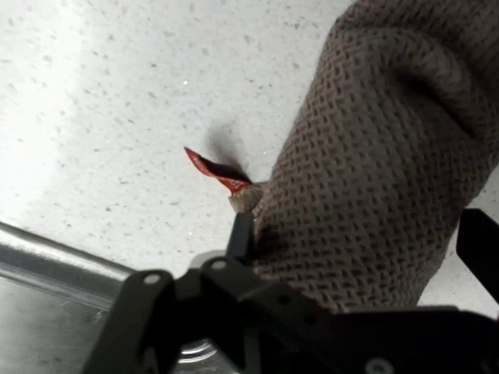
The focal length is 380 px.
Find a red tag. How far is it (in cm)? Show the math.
Location: (227, 174)
Edges: (185, 147), (243, 187)
Apparent span = √((243 - 185)² + (187 - 147)²) = 70 px
Physical span ≈ 3.7 cm
Distance = focal length × physical span / apparent span = 380 × 3.7 / 70 = 20.1 cm
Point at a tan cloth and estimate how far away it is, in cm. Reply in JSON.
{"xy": [398, 141], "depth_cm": 12.7}
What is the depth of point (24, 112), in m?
0.183
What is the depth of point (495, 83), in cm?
14.9
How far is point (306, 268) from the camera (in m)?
0.133
